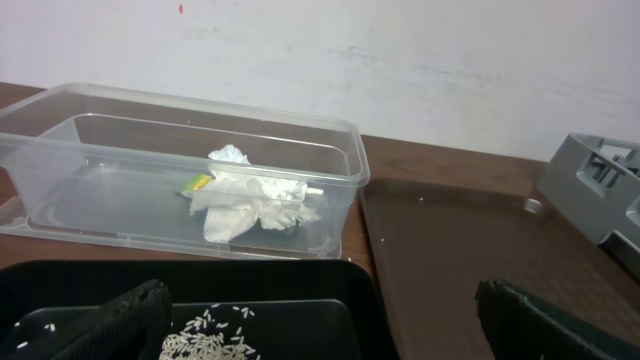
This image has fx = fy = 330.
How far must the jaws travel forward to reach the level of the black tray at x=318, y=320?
0.120 metres

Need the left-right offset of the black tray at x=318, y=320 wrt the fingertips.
left: 0.003 metres

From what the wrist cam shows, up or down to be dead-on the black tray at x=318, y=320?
down

